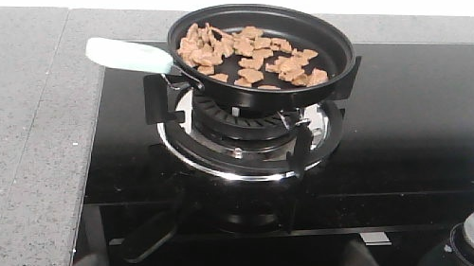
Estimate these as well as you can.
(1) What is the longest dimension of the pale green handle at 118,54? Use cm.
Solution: 6.2 centimetres
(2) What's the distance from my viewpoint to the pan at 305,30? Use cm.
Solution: 45.9 centimetres
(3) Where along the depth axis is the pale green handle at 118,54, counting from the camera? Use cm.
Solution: 32.0 centimetres
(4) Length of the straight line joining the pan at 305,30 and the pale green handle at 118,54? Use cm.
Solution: 21.3 centimetres
